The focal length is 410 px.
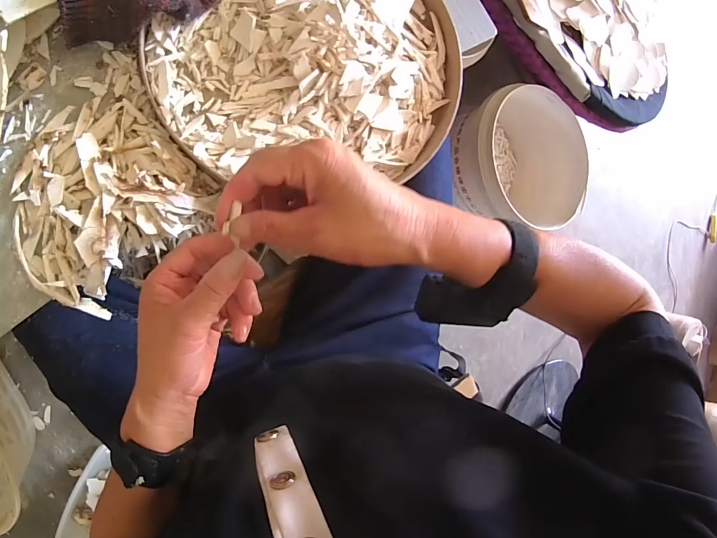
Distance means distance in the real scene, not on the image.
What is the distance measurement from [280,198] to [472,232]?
126 mm

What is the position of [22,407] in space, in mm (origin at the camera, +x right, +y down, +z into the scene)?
(-807, 375, 715)

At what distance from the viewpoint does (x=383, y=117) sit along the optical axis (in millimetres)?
363

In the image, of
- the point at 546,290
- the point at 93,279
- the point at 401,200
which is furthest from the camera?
the point at 93,279

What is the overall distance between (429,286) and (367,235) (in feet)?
0.325

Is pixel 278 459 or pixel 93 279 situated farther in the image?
pixel 93 279

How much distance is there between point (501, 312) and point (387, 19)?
0.929 ft

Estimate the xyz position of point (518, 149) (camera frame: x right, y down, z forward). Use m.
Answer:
(0.408, -0.286, 0.937)

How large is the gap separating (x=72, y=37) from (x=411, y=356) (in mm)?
453

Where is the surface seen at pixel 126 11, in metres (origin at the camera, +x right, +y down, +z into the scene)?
(-0.174, -0.200, 0.232)

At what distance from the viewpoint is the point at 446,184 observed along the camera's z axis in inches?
18.71

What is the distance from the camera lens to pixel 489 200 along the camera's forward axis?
0.723 metres

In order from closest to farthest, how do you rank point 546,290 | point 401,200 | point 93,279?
point 401,200, point 546,290, point 93,279

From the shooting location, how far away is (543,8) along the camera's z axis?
60.6cm

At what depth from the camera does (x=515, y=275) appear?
0.820ft

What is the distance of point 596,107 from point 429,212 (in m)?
0.715

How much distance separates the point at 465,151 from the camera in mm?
760

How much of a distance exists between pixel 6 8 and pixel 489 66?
3.416 ft

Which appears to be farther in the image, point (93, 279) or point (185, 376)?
point (93, 279)

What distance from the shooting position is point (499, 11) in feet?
2.007

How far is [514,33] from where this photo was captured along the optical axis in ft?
2.063

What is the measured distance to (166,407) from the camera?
0.242 metres
